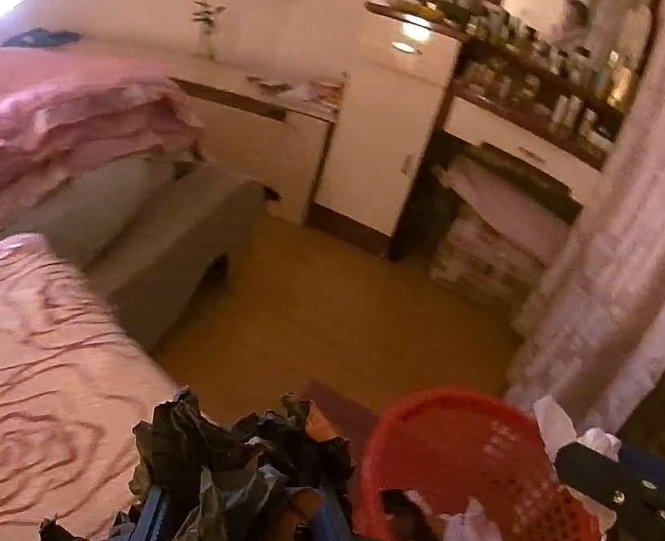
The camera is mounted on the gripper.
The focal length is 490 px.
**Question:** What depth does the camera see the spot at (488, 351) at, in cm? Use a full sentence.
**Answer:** Looking through the camera, the spot at (488, 351) is about 140.5 cm away.

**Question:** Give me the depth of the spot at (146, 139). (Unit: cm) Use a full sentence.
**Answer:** Measured from the camera, the spot at (146, 139) is 91.5 cm away.

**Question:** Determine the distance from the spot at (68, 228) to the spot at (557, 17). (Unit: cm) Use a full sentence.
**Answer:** The distance of the spot at (68, 228) from the spot at (557, 17) is about 161.4 cm.

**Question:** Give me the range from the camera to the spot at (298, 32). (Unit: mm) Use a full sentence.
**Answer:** Seen from the camera, the spot at (298, 32) lies at a depth of 1787 mm.

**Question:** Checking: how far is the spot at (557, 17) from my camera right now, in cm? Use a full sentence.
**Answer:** The distance between the lens and the spot at (557, 17) is 140.4 cm.

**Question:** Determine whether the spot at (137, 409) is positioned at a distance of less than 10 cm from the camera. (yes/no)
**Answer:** no

